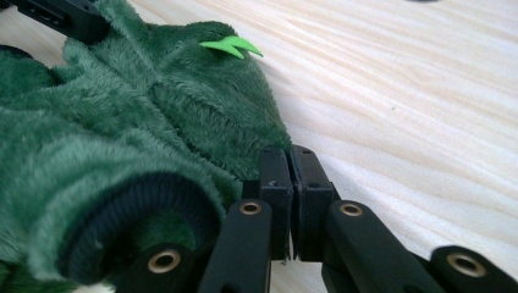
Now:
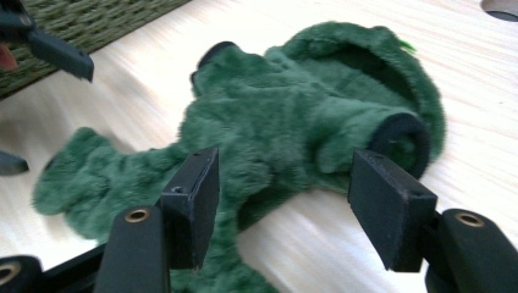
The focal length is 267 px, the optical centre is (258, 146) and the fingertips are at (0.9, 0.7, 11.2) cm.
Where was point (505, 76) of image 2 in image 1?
[401, 72]
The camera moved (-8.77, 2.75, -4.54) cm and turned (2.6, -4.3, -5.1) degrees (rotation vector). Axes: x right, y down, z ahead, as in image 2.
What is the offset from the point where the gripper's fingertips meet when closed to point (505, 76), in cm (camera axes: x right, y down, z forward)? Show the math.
Match in image 1: (401, 72)
Lens distortion: small
With the camera's turn undone = (401, 72) rotated by (-2.6, 4.3, 5.1) degrees = (432, 96)
Parallax in x = 432 - 505 = -73 px
Pixels from centre = 432 - 258 = 174 px
Depth = (focal length · move right - pixels from centre · move ahead) / parallax = (267 · (-8.77) - 174 · (-4.54)) / (-73) = (-2341.59 - (-789.96)) / (-73) = -1551.63 / (-73) = 21.3 cm
Right of the camera ≈ 19.9 cm
Down from the camera ≈ -5.6 cm
From the fingertips = (right, down, depth) - fingertips = (19.9, -5.6, 21.3) - (0.9, 0.7, 11.2) = (19.0, -6.3, 10.1) cm
Between the fingers? no
